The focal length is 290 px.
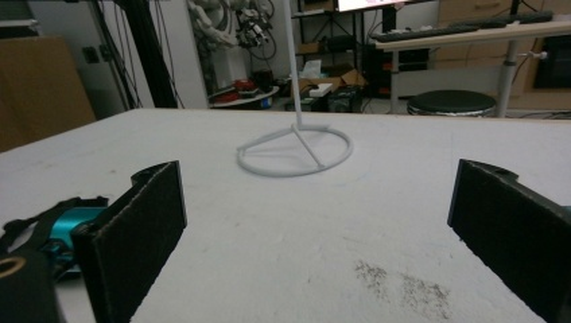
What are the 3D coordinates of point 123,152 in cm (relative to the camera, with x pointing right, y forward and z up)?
(-23.7, 42.6, 1.2)

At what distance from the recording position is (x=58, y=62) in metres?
1.725

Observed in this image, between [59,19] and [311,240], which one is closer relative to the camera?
[311,240]

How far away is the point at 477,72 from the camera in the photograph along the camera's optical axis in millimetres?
1586

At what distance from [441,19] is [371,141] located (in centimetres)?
229.7

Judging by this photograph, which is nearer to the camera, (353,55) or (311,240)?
(311,240)

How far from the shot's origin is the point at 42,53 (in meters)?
1.650

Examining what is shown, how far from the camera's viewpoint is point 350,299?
0.160 m

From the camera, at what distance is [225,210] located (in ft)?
0.833

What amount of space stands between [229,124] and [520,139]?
38.6 cm

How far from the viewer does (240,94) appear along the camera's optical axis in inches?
125.26

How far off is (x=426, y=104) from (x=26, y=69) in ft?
6.688

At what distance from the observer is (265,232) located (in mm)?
221

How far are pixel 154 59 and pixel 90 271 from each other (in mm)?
1431

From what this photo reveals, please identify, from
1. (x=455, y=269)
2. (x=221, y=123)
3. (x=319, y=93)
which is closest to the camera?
(x=455, y=269)

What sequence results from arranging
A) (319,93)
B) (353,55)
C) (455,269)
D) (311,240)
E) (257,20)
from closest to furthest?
(455,269) < (311,240) < (319,93) < (353,55) < (257,20)

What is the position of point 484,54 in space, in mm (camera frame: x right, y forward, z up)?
(1385, 2021, 743)

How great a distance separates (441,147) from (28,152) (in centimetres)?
62.2

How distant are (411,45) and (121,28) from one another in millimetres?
1423

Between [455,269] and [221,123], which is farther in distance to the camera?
[221,123]

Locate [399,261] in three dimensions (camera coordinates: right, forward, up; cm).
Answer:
(7.0, 18.0, -6.2)

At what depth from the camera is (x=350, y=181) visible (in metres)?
0.273

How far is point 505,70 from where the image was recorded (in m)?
1.516
